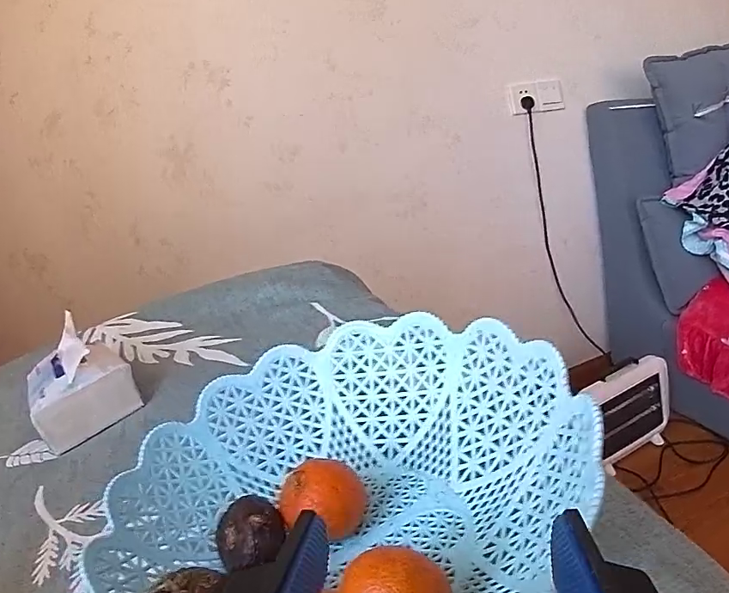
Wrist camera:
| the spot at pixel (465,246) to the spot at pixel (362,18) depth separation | 0.2m. |
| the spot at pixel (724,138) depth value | 1.2m. |
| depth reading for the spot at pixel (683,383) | 1.3m. |
